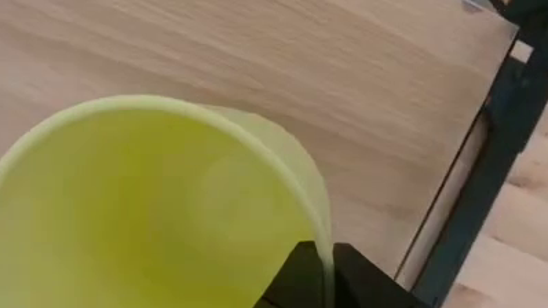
Input: What depth does the camera see the spot at pixel (497,58) at in inches? Answer in a sentence.
Output: Its depth is about 7.9 in.
Input: What depth does the camera see the spot at pixel (237,41) at in inches? Answer in a sentence.
Output: Its depth is about 8.0 in.
Input: What depth does the camera see the spot at pixel (164,90) at in inches? Answer in a sentence.
Output: Its depth is about 8.1 in.
Input: What depth does the camera see the spot at pixel (386,81) at in inches? Answer in a sentence.
Output: Its depth is about 8.1 in.
